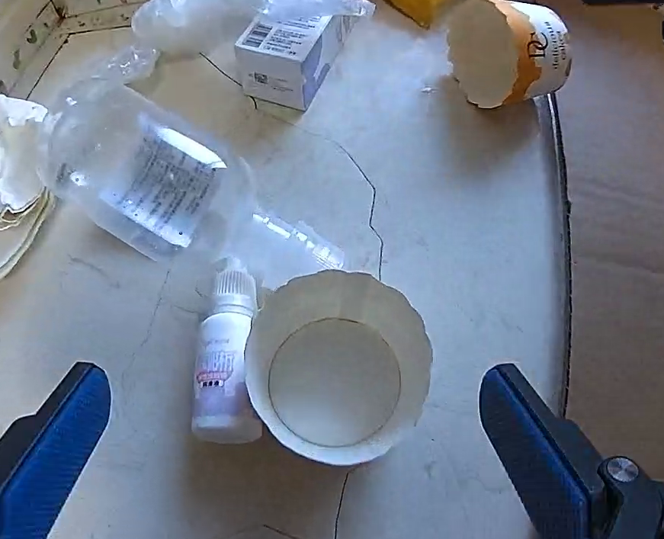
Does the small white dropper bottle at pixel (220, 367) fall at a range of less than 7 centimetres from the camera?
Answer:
No
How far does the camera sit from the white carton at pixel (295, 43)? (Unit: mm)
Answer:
195 millimetres
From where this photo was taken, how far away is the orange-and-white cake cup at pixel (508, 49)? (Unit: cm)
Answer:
18.2 centimetres
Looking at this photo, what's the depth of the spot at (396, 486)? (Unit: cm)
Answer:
16.0 centimetres
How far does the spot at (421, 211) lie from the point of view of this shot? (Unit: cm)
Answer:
20.2 centimetres
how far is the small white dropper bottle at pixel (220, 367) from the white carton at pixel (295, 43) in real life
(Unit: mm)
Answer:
143 millimetres
